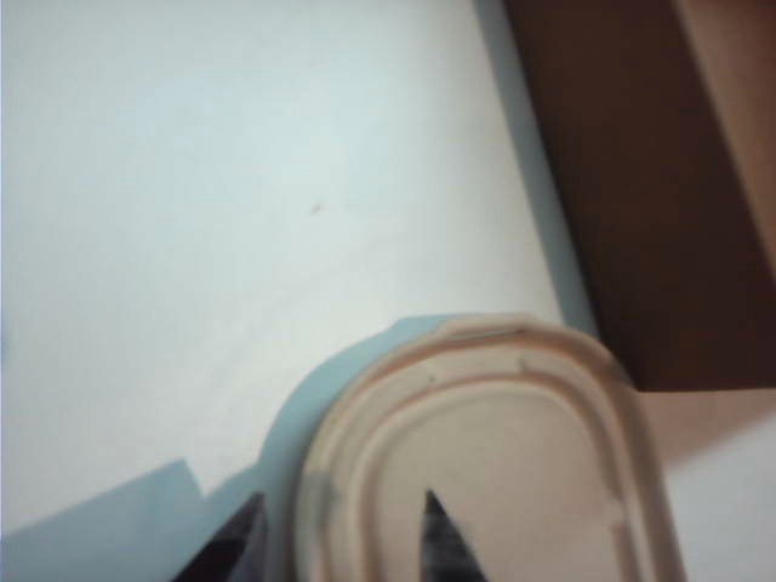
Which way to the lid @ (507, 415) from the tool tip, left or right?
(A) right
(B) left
A
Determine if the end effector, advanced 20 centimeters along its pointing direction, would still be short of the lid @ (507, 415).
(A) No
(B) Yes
A
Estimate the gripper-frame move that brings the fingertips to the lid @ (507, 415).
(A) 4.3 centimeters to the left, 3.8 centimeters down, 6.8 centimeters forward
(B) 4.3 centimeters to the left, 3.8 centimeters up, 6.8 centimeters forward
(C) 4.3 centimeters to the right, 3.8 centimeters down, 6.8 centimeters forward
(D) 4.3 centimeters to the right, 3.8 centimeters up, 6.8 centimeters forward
C
